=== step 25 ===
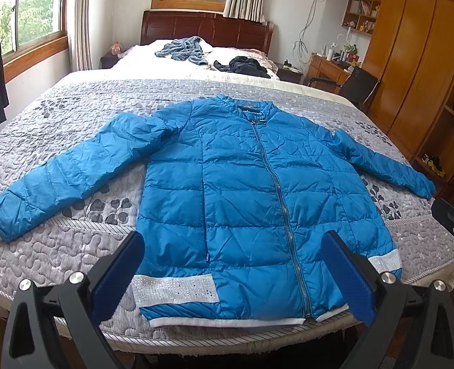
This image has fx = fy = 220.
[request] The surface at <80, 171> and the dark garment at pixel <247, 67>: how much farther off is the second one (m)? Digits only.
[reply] 0.649
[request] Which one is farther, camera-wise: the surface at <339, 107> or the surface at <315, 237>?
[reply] surface at <339, 107>
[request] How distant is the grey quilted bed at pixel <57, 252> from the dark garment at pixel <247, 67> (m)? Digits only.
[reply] 1.090
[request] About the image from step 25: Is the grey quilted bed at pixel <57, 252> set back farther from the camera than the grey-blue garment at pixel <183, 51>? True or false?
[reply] false
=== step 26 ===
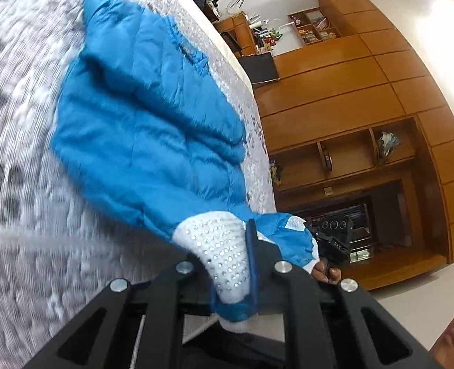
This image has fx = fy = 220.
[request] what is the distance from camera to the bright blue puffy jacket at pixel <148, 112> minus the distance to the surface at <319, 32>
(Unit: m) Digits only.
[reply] -2.000
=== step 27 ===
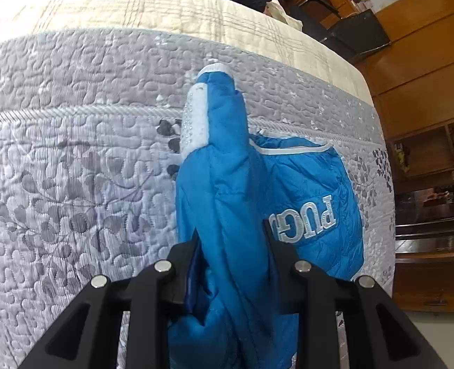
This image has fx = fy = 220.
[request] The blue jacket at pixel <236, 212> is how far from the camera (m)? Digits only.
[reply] 0.100
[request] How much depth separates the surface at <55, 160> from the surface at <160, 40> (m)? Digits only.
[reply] 0.080
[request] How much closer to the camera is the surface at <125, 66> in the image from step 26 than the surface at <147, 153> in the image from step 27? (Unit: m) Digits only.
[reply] 0.056
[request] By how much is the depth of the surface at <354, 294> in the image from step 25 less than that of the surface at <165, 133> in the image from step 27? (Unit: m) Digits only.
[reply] 0.196
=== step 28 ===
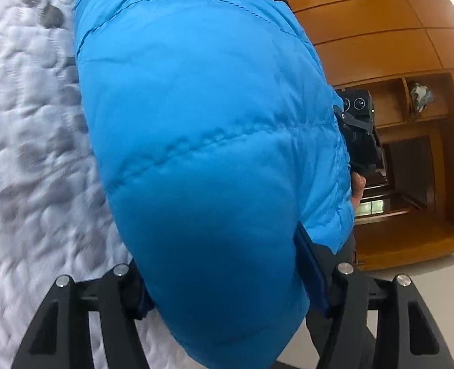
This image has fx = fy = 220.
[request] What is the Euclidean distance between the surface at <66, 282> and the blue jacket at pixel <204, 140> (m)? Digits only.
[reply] 0.085
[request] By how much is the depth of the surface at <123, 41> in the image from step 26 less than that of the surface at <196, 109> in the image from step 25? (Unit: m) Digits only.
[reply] 0.342
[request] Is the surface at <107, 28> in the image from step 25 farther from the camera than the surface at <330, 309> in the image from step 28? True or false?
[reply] true
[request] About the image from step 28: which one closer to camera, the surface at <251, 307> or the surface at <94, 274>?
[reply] surface at <251, 307>
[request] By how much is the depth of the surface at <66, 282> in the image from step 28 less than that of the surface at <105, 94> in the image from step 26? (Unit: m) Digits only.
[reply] 0.135
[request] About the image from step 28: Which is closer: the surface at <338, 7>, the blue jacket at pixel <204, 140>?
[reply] blue jacket at pixel <204, 140>
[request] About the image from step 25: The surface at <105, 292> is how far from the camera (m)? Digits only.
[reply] 0.069
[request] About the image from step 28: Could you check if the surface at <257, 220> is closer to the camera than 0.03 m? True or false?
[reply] false
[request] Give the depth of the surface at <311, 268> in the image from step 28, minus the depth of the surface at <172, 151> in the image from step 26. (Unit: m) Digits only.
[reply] -0.210
